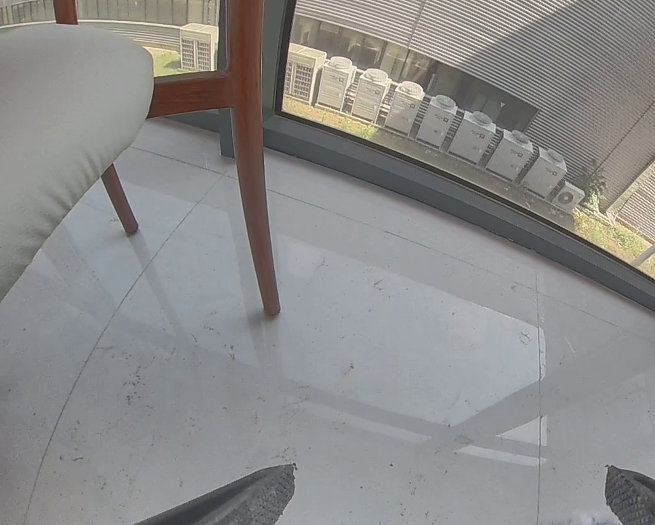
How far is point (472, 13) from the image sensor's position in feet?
1.76

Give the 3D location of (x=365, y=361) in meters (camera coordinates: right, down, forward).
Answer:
(0.060, 0.169, 0.551)

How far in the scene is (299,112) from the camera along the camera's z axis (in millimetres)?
841

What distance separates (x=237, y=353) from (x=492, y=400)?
45.8cm

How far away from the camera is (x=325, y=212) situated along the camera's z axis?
2.462 ft

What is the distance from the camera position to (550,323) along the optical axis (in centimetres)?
63.8

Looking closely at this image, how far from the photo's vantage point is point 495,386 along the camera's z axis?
53.6cm

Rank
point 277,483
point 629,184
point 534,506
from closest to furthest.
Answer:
1. point 277,483
2. point 534,506
3. point 629,184

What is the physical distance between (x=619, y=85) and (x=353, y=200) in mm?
649

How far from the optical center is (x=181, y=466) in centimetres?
42.6

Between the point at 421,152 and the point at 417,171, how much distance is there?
2.04 inches

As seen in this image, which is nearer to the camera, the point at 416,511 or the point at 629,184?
the point at 416,511

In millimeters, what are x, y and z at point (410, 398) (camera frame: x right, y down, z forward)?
(132, 228, 516)

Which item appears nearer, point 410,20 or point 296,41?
point 410,20

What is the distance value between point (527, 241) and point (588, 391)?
0.41 metres

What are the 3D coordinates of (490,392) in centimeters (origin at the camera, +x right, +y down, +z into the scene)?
(29.3, 24.1, 52.9)

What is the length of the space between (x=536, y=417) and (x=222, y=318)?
611 mm

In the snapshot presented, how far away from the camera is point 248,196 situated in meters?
0.36

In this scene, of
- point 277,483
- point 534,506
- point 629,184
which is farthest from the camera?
point 629,184

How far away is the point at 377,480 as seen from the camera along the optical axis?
43.2 cm

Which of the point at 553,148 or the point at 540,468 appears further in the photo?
the point at 553,148

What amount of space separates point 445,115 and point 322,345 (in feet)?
1.87

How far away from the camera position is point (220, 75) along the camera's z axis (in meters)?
0.26
